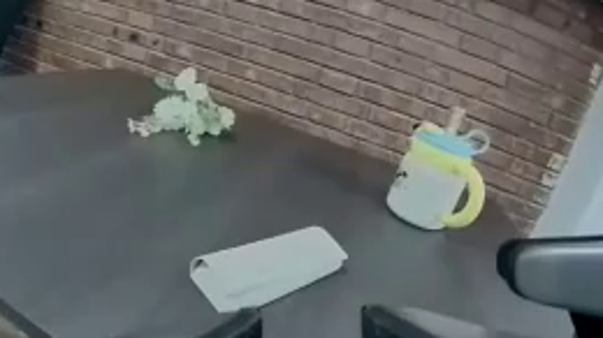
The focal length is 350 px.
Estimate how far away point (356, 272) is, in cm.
40.5
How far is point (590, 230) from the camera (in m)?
0.822
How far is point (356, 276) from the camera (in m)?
0.397
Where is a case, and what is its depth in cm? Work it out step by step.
Location: (267, 265)
Edges: (261, 238), (277, 299)
Size in pixels = sqrt((277 - 261)**2 + (299 - 238)**2) = 63 px
Actual size ~ 6.2 cm
Depth = focal length * actual size / size in pixels = 350 * 6.2 / 63 = 34.4 cm
